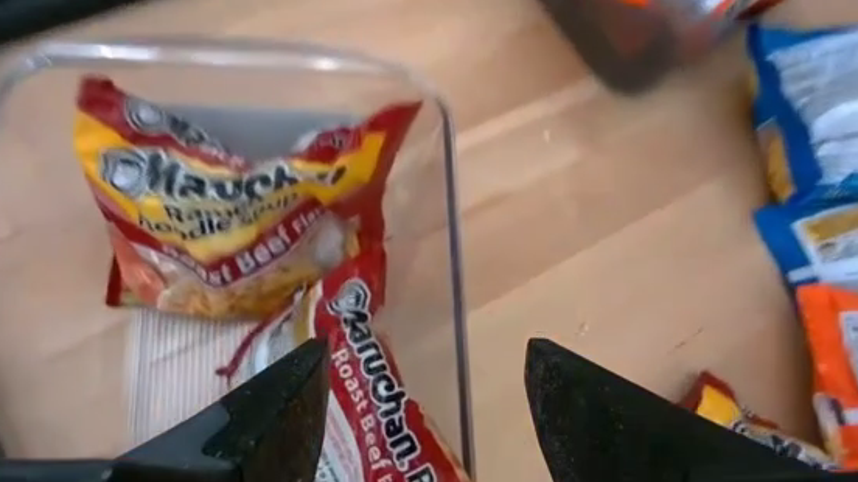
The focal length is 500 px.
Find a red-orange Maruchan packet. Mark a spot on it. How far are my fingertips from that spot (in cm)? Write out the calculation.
Where the fingertips would meet: at (425, 357), depth ≈ 11.0 cm
Red-orange Maruchan packet: at (835, 310), depth ≈ 28.3 cm
Ahead = object depth - fingertip depth = 28.3 - 11.0 = 17.3 cm
Right of the fingertips ≈ 24.9 cm
Down from the fingertips ≈ 0.4 cm
Straight-line distance = sqrt(ahead^2 + right^2 + down^2) = sqrt(17.3^2 + 24.9^2 + 0.4^2) = 30.3 cm
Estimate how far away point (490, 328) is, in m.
0.273
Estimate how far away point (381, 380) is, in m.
0.153
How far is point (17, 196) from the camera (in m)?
0.246
